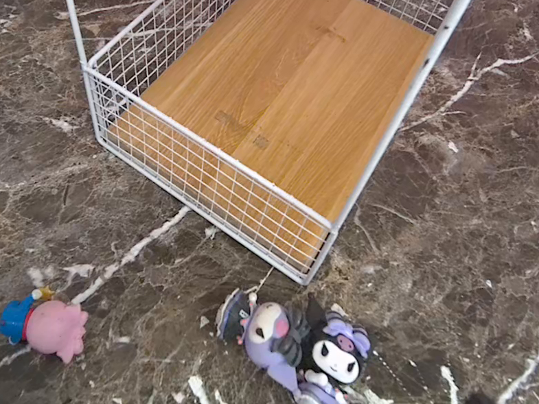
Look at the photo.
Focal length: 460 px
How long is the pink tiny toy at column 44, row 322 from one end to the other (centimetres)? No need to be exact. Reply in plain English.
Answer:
In real life, the pink tiny toy at column 44, row 322 is about 5 cm long.
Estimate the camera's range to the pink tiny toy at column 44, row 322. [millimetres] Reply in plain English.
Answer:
In camera coordinates, the pink tiny toy at column 44, row 322 has a depth of 280 mm.
